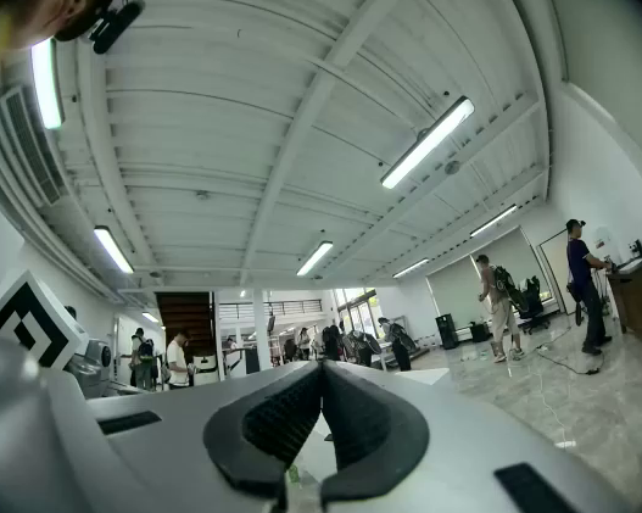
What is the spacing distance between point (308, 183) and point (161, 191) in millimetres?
1759

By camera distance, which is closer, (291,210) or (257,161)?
(257,161)

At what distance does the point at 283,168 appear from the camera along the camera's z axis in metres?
1.694

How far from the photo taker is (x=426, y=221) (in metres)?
3.443

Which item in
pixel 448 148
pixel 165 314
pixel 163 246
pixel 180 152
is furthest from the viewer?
pixel 165 314

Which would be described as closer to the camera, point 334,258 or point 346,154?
point 346,154

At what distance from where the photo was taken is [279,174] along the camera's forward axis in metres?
1.753

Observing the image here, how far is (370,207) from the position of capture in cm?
276.6

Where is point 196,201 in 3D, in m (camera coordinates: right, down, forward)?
(-1.512, -0.686, 1.962)

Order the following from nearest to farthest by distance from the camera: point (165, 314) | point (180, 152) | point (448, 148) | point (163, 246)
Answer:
point (180, 152) < point (448, 148) < point (163, 246) < point (165, 314)

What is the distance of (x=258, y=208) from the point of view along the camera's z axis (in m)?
2.257

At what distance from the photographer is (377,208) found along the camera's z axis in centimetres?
282.5

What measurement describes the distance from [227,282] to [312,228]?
2298 mm

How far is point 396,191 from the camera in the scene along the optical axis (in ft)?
8.345

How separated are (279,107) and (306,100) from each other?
0.938 feet

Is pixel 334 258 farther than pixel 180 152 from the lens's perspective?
Yes

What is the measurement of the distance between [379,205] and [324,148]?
1346mm

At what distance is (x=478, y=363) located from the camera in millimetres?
2500

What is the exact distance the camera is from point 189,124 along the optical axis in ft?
4.048

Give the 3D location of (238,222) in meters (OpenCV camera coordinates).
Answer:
(-1.169, -0.491, 2.458)

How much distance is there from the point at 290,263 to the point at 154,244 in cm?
254.7

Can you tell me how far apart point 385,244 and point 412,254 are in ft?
3.716

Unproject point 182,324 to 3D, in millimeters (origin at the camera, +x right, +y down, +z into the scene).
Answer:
(-3373, 1607, 3641)
